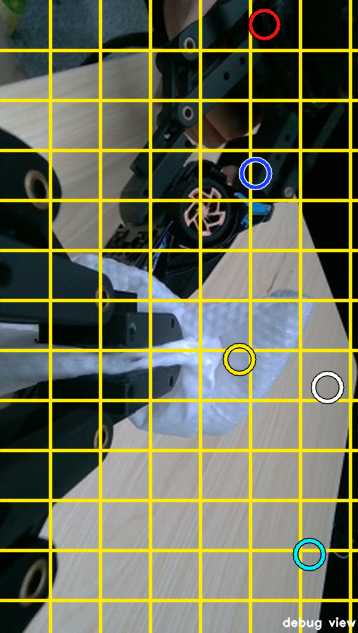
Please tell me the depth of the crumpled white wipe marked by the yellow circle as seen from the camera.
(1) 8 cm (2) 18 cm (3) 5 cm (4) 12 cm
(4)
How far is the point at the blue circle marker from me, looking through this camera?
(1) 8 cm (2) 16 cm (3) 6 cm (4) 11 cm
(2)
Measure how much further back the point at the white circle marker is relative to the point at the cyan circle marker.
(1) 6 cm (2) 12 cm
(2)
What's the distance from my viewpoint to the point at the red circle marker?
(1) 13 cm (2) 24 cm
(1)
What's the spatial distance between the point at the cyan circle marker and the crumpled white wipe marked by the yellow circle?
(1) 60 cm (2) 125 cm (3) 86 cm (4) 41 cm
(4)
